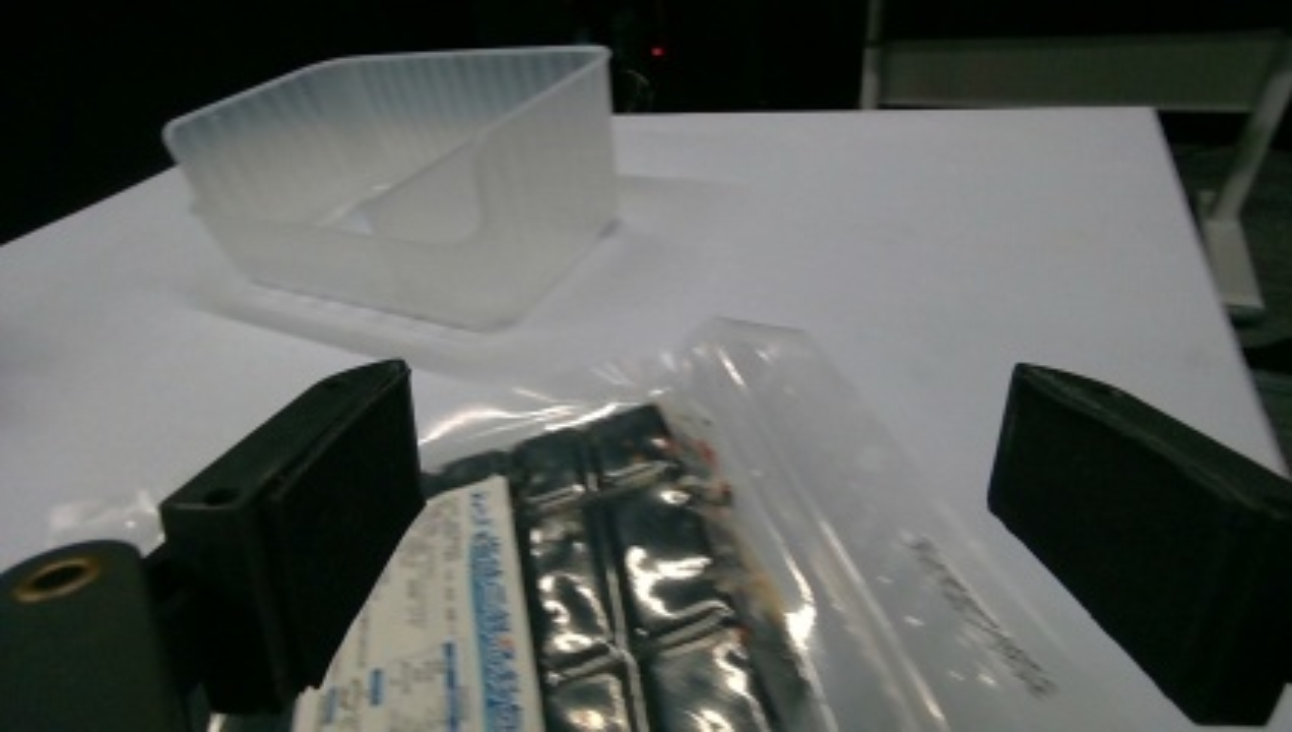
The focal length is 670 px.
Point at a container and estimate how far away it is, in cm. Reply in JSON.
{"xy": [400, 224], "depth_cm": 31.5}
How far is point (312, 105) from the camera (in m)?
0.434
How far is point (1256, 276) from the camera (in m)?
1.257
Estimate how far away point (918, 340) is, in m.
0.263
